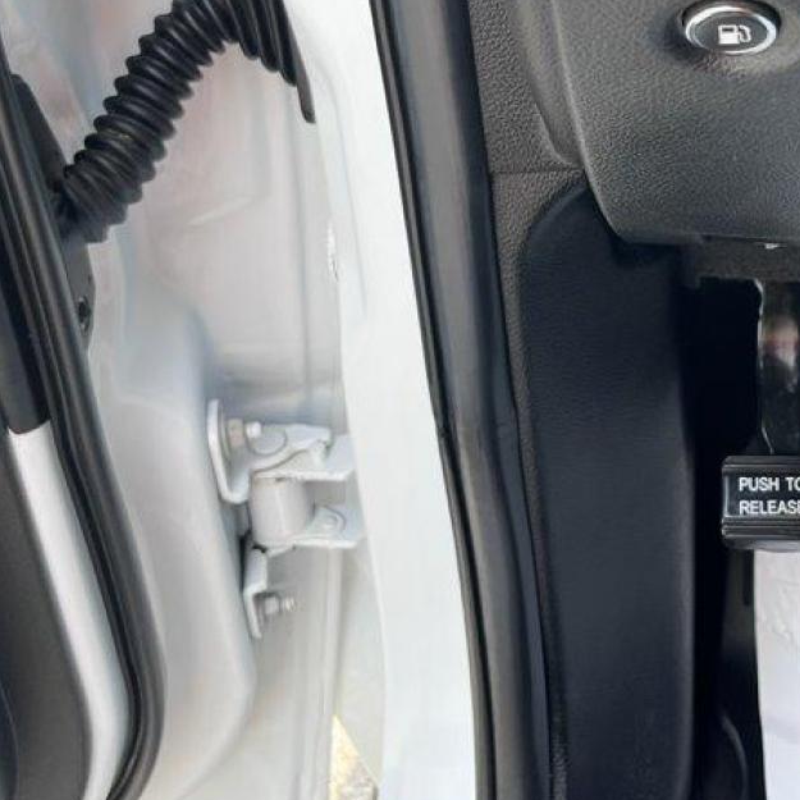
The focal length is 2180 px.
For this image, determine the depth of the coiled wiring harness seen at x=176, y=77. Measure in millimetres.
roughly 645 mm
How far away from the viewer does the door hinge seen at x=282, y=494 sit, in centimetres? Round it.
roughly 74 cm
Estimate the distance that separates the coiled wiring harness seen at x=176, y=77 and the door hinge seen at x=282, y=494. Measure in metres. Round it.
roughly 0.16 m
